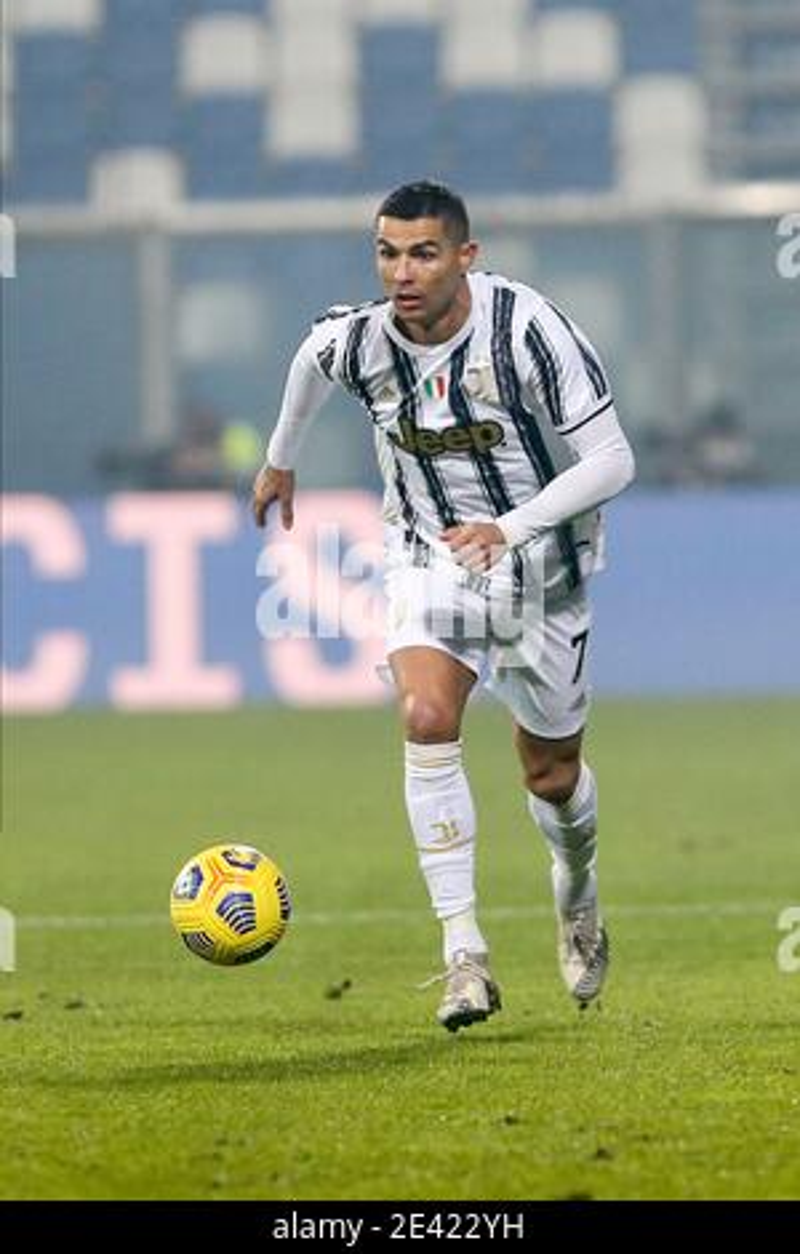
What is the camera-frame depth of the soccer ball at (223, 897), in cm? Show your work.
Edge pixels: (230, 843), (230, 967)
True size parallel to the image plane ≈ 29.5 cm
Size in pixels = 967 - 843 = 124 px
Focal length ≈ 3310 px
Distance = focal length × true size / size in pixels = 3310 × 29.5 / 124 = 787.5 cm
